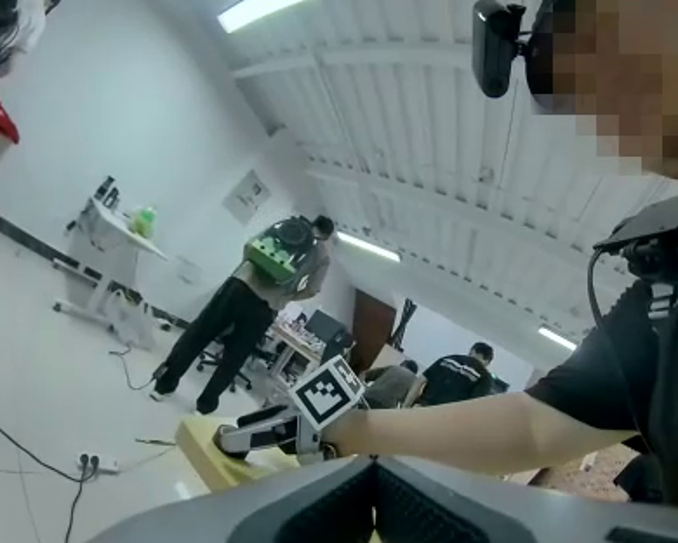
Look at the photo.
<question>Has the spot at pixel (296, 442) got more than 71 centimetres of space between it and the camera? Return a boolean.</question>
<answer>False</answer>
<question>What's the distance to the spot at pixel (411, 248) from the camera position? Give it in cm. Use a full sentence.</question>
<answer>The z-distance from the camera to the spot at pixel (411, 248) is 413.2 centimetres.</answer>
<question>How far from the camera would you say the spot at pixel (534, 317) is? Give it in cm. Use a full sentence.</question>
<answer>Seen from the camera, the spot at pixel (534, 317) lies at a depth of 321.2 centimetres.</answer>
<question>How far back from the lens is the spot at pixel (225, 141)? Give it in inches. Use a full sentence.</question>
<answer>Along the camera's viewing axis, the spot at pixel (225, 141) is 119.5 inches out.</answer>
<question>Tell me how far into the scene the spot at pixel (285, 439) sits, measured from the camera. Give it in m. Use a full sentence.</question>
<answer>The camera is separated from the spot at pixel (285, 439) by 0.294 metres.</answer>
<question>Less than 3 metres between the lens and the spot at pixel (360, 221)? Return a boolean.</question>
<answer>False</answer>
